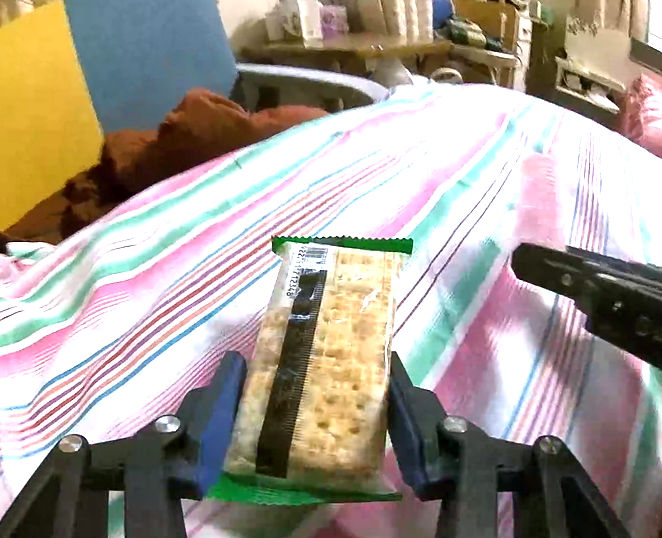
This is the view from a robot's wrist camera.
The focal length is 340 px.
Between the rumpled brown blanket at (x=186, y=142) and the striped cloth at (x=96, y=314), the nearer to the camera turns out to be the striped cloth.
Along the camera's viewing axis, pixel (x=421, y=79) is 88 cm out.
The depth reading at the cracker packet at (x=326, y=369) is 10 cm.
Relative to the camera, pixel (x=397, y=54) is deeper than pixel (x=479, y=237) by 57 cm.
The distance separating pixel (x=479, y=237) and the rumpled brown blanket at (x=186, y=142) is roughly 29 cm.
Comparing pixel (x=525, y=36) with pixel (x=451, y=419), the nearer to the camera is pixel (x=451, y=419).
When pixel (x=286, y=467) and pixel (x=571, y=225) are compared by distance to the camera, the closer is pixel (x=286, y=467).
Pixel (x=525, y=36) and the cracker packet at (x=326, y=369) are 234 cm apart.
